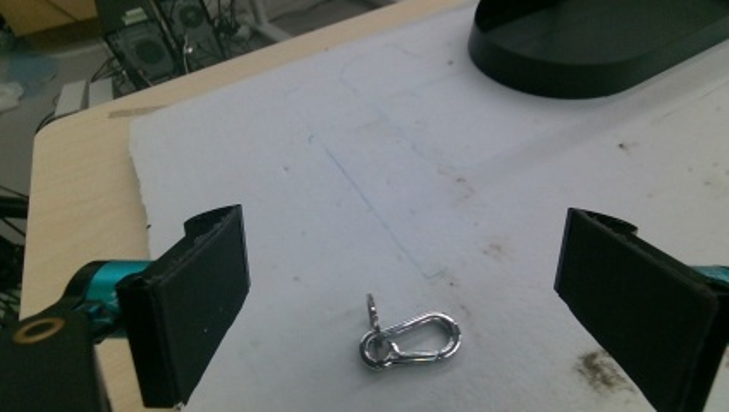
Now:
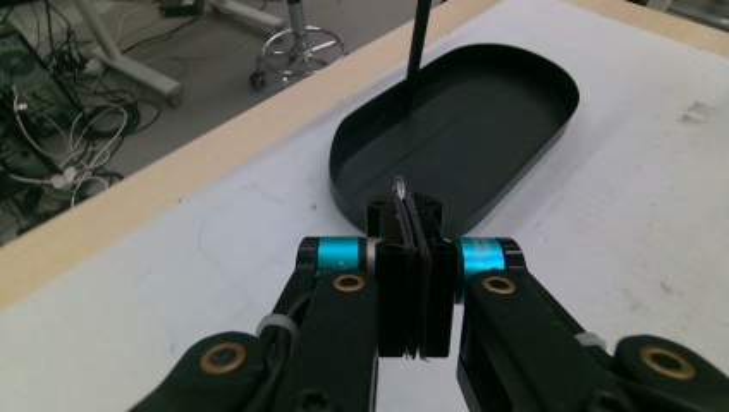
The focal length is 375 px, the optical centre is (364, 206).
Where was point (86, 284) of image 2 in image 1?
[245, 93]
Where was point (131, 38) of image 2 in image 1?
[277, 12]
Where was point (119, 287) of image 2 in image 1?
[270, 97]
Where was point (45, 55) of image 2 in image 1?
[212, 16]
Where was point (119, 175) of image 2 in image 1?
hidden
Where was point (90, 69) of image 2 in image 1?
[240, 33]
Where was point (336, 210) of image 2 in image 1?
[472, 65]
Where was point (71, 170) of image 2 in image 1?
hidden
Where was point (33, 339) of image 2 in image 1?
[203, 120]
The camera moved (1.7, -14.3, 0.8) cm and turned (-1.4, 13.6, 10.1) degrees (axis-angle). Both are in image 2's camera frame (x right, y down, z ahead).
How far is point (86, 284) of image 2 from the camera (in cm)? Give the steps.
Match in image 1: (245, 93)
Lens distortion: small
With the camera's turn undone = (245, 93) rotated by (1.4, -13.6, -10.1) degrees = (113, 103)
Disparity in y = 103 - 284 = -181 px
Pixels from centre = 103 - 206 = -103 px
Depth = (focal length · move down - pixels from centre · move ahead) / disparity = (375 · (-14.3) - (-103) · 0.8) / (-181) = (-5362.5 - (-82.4)) / (-181) = -5280.1 / (-181) = 29.2 cm
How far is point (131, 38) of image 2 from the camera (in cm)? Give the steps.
Match in image 1: (277, 12)
Lens distortion: small
With the camera's turn undone = (277, 12) rotated by (1.4, -13.6, -10.1) degrees = (135, 8)
Disparity in y = 8 - 38 = -30 px
Pixels from centre = 8 - 206 = -198 px
Depth = (focal length · move down - pixels from centre · move ahead) / disparity = (375 · (-14.3) - (-198) · 0.8) / (-30) = (-5362.5 - (-158.4)) / (-30) = -5204.1 / (-30) = 173.5 cm
